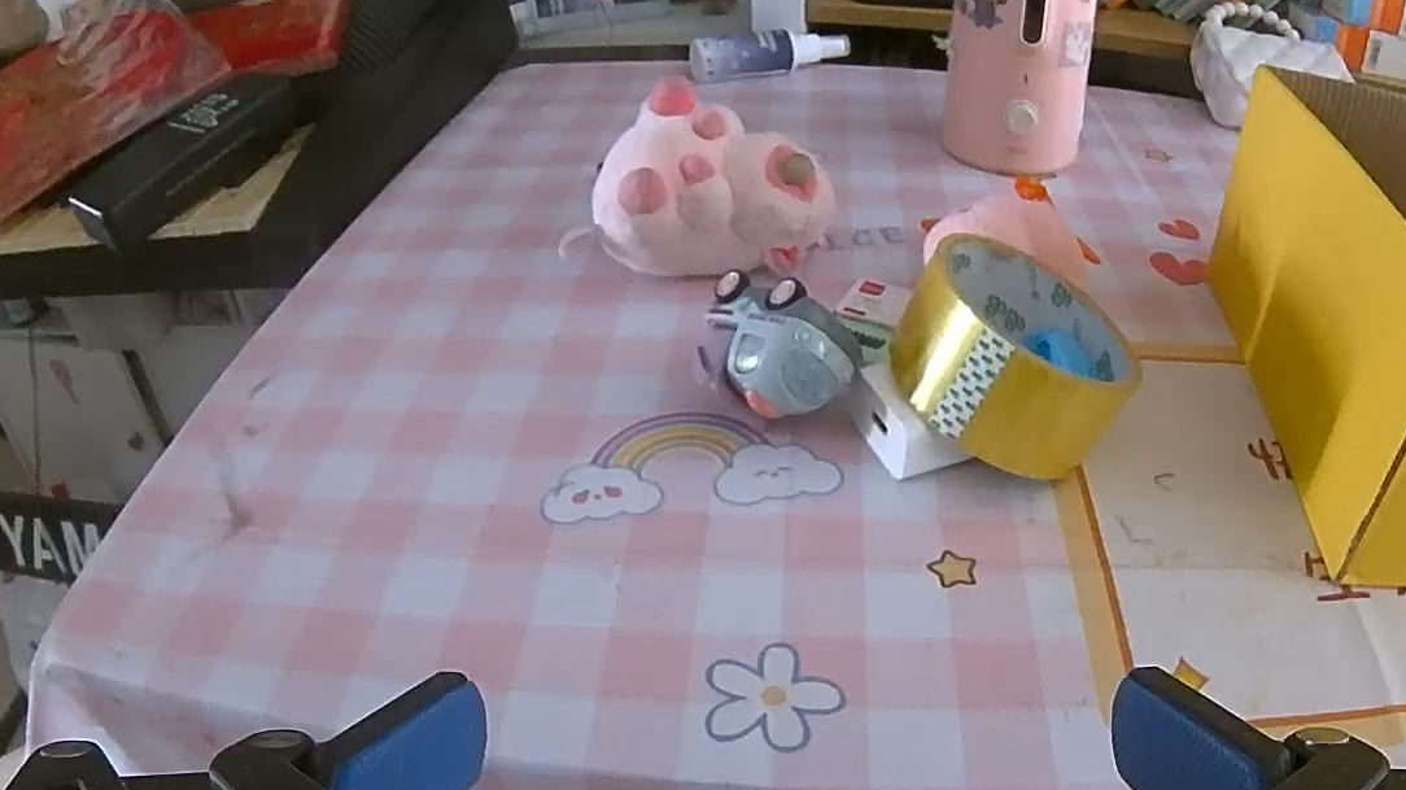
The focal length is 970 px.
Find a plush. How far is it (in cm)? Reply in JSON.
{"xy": [694, 196], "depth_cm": 40.9}
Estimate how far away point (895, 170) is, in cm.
55.2
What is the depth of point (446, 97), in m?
0.62
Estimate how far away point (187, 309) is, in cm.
95.8
